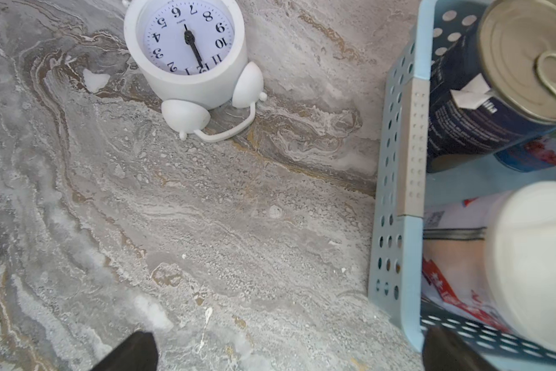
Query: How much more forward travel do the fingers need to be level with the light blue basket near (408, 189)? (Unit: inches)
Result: 3.0 inches along the approach axis.
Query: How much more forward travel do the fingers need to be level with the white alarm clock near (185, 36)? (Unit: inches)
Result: 6.9 inches along the approach axis.
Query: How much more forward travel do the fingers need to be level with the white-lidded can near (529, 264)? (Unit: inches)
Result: 1.0 inches along the approach axis.
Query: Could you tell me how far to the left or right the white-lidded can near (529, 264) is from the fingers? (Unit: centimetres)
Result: Around 9.7 centimetres right.
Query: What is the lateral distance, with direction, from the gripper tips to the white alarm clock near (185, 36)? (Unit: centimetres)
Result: I'd say 7.9 centimetres left.
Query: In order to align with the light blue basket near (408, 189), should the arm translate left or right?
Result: I'm going with right.
